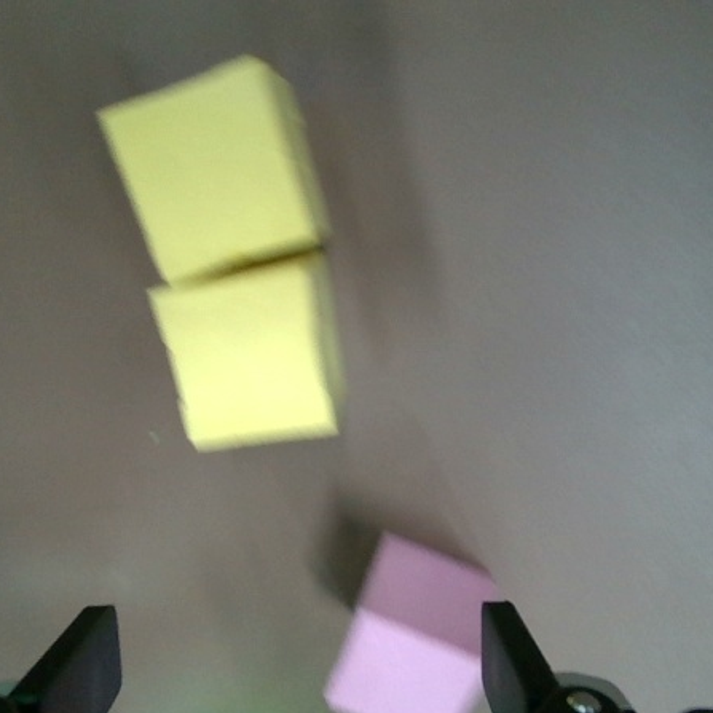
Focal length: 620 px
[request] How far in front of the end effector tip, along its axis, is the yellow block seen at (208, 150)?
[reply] Approximately 2.6 in.
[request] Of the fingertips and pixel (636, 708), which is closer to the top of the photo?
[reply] The fingertips.
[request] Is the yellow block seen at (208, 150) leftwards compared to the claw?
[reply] Yes
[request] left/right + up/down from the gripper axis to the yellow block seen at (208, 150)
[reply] 1.4 in to the left, 5.3 in up.
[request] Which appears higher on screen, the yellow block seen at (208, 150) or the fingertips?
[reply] The yellow block seen at (208, 150).
